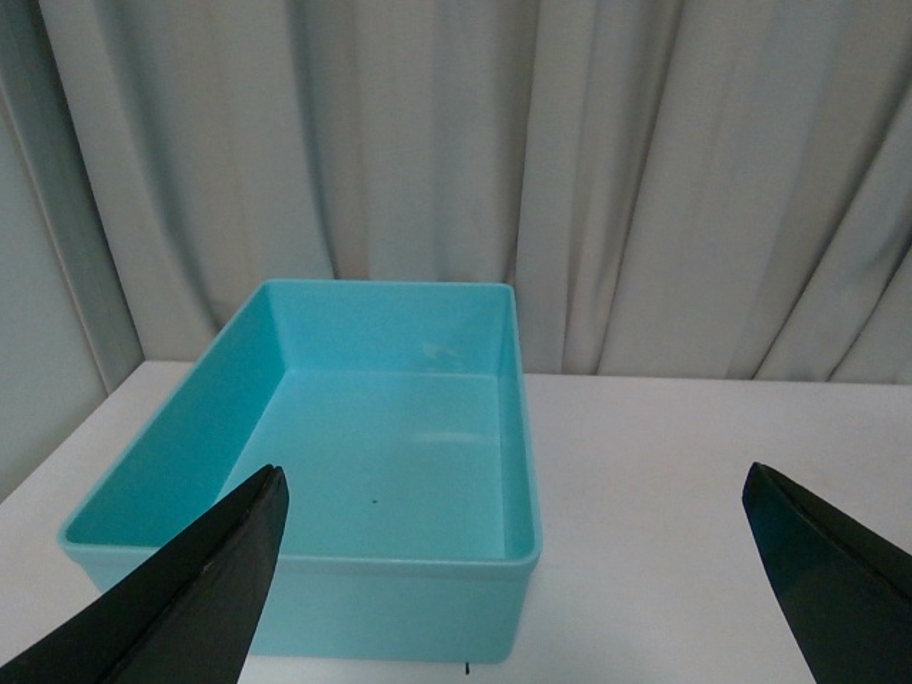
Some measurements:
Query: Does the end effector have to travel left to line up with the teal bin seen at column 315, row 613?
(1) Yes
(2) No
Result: 1
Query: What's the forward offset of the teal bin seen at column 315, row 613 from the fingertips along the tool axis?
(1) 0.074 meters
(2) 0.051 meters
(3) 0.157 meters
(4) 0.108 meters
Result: 4
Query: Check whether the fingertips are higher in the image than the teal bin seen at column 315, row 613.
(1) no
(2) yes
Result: 2
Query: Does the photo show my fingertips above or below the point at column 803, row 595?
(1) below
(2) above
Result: 2
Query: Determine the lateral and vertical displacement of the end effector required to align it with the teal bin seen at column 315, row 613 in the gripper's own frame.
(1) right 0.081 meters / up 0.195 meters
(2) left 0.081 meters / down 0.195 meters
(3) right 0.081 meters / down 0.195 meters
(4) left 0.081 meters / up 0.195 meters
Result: 2
